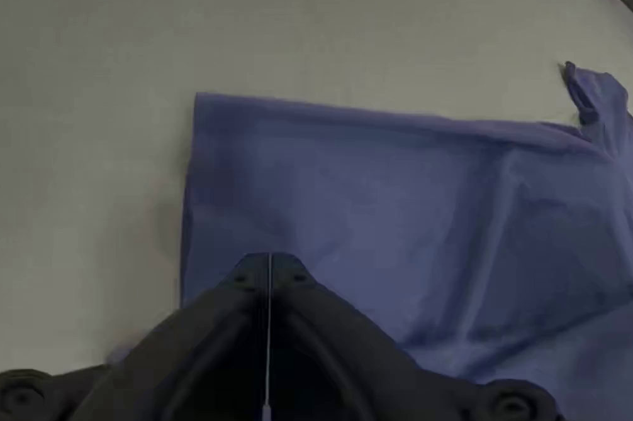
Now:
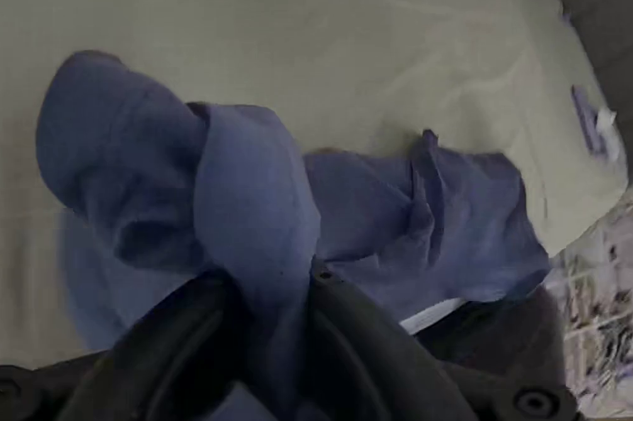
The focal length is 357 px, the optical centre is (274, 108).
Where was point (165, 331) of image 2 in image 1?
on the gripper
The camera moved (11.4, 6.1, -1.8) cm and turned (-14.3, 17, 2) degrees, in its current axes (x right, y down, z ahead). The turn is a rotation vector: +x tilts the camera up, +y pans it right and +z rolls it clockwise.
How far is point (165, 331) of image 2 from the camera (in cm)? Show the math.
Match in image 1: it moves with the camera, so can't triangulate
Estimated depth ≈ 6.8 cm
